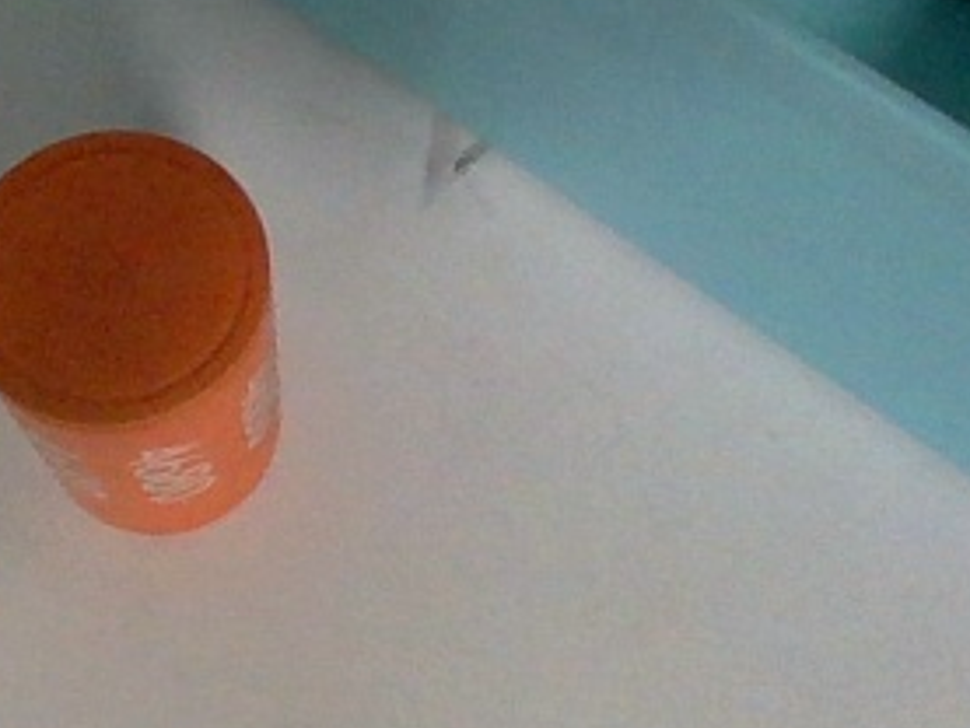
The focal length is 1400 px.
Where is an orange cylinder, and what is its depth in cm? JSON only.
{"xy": [110, 274], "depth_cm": 20.1}
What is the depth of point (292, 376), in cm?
28.2
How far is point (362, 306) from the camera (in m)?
0.288
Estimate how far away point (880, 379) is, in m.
0.265
